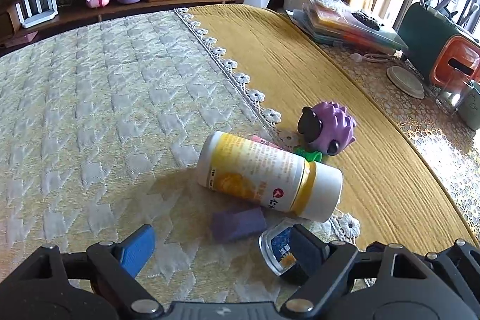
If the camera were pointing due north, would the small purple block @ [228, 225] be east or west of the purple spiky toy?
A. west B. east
A
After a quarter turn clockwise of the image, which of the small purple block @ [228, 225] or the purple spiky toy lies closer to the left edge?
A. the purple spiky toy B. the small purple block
B
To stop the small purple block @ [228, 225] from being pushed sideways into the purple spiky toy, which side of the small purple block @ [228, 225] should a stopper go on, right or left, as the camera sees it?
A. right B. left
A
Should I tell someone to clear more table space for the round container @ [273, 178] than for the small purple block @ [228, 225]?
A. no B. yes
B
